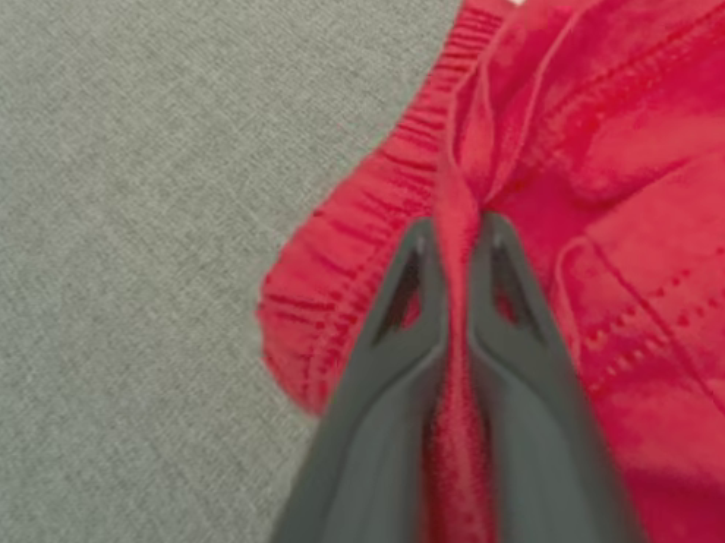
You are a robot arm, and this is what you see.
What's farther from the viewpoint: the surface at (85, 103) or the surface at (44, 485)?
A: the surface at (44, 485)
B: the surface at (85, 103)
B
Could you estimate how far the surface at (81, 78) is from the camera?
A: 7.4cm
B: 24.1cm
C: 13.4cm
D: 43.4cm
B
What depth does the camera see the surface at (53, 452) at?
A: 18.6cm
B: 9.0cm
A
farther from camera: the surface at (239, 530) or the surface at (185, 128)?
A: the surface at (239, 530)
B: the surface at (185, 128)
B
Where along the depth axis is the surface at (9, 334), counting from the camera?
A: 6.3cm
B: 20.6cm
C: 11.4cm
B
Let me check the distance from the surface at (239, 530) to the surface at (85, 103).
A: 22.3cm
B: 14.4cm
B
